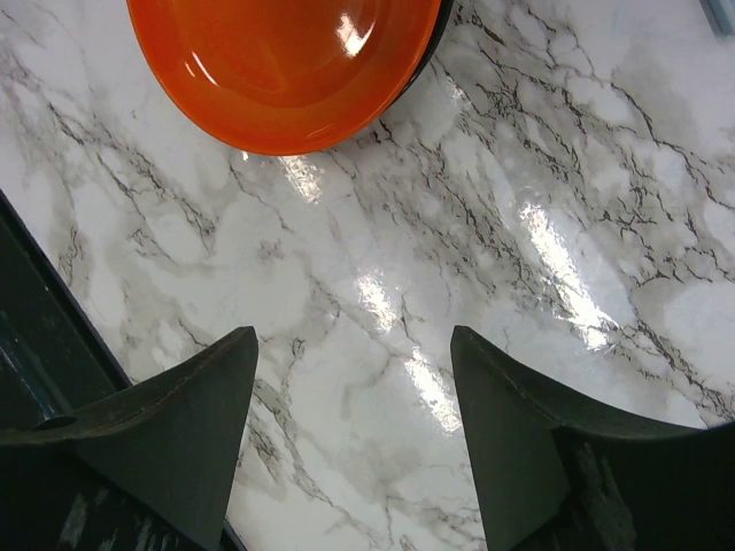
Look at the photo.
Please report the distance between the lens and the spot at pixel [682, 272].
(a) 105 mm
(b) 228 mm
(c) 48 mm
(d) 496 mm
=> (b)
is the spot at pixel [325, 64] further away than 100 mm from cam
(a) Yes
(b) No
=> (a)
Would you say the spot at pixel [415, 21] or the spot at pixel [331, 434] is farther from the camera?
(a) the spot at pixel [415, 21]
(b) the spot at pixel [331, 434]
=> (b)
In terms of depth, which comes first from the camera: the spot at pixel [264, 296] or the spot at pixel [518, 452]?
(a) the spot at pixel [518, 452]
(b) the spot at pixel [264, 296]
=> (a)
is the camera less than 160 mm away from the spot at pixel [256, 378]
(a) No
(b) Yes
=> (a)
